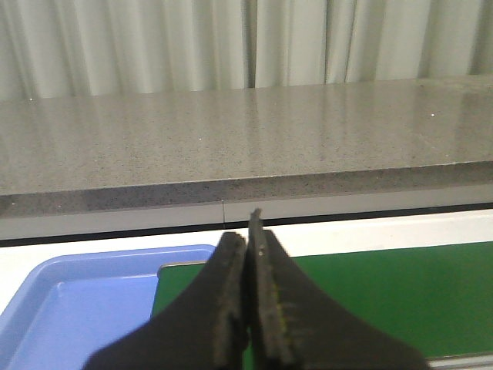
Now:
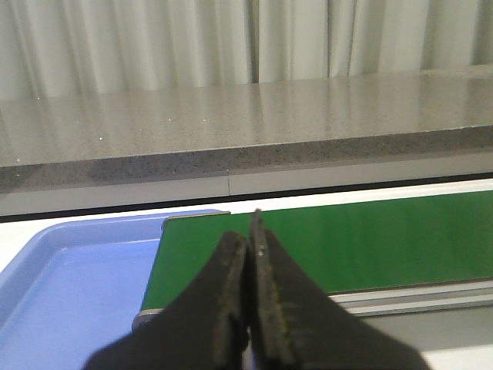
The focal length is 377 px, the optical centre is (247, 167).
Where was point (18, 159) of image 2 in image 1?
[12, 187]
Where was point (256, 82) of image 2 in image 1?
[252, 86]
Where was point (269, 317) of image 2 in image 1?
on the gripper
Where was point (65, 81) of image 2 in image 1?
[59, 82]
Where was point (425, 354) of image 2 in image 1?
out of view
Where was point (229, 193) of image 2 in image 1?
[224, 219]
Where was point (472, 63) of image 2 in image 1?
[469, 72]
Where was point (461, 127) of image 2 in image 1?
[454, 162]
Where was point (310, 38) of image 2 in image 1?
[308, 43]
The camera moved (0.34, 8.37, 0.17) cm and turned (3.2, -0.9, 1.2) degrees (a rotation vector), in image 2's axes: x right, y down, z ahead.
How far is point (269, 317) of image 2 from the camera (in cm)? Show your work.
In image 1: it moves with the camera, so can't triangulate
Estimated depth ≈ 7.6 cm
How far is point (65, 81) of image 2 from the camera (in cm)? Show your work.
In image 1: (59, 82)
Lens distortion: small
Without the rotation = (59, 82) rotated by (-3.2, 0.9, -1.2) degrees = (67, 108)
Disparity in y = 108 - 81 = 27 px
Pixels from centre = 108 - 167 = -59 px
Depth = (focal length × move down - pixels from centre × move ahead) / disparity = (377 × 8.37 - (-59) × 0.17) / 27 = (3155.49 - (-10.03)) / 27 = 3165.52 / 27 = 117.2 cm
